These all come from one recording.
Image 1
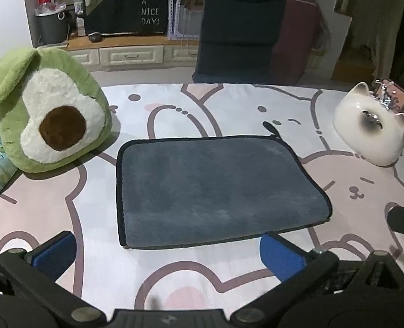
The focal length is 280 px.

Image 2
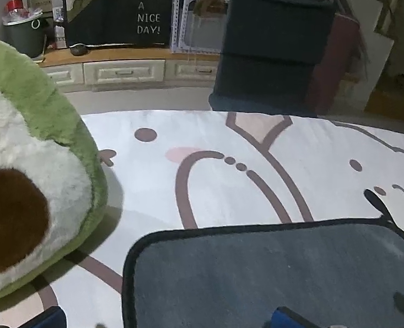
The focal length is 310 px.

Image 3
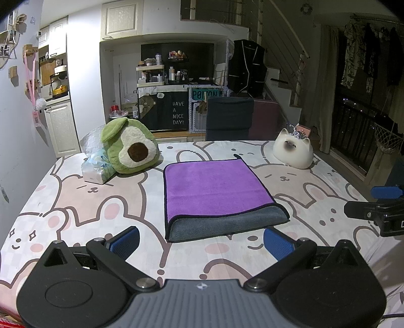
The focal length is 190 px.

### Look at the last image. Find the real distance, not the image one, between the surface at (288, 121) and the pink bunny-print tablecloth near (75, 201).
approximately 266.5 centimeters

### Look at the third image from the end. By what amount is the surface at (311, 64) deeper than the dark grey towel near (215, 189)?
approximately 191.6 centimeters

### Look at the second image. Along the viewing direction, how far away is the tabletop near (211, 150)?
approximately 33.1 centimeters

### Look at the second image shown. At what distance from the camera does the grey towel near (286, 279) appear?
approximately 22.0 centimeters

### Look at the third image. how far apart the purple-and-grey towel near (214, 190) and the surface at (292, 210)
approximately 22.6 centimeters

